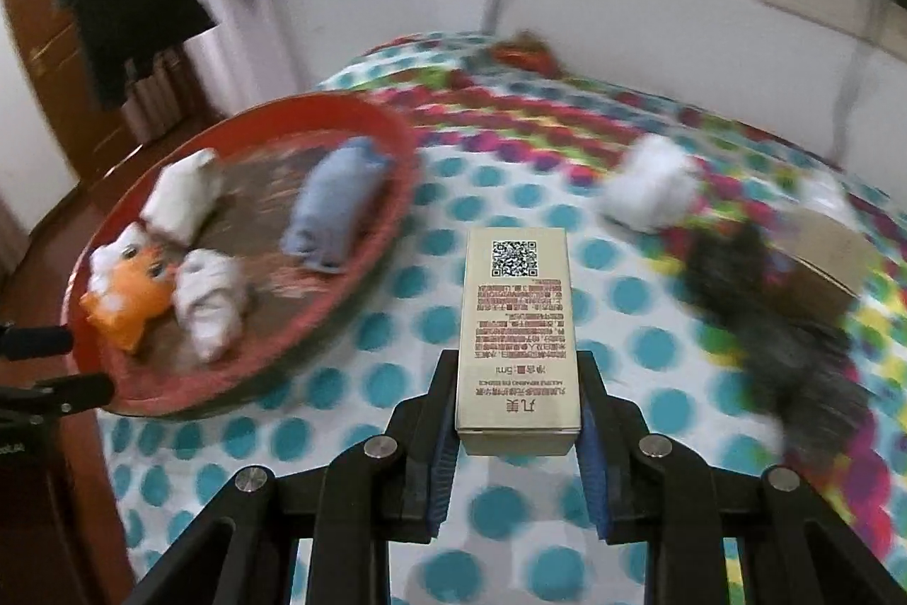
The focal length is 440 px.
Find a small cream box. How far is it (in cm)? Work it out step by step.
Pixel: (517, 297)
Edge pixels: (460, 340), (575, 341)
Span in pixels = sqrt((575 - 460)^2 + (341 - 340)^2) = 115 px
Physical span: about 2.8 cm
Depth = focal length * physical span / span in pixels = 440 * 2.8 / 115 = 10.7 cm
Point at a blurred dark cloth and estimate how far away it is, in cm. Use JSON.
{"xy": [765, 311], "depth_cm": 17.7}
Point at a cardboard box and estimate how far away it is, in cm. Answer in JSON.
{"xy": [821, 248], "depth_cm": 18.1}
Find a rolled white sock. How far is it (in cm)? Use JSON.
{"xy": [651, 184], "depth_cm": 22.6}
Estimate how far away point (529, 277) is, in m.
0.114
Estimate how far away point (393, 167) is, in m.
0.289
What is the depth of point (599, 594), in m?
0.127
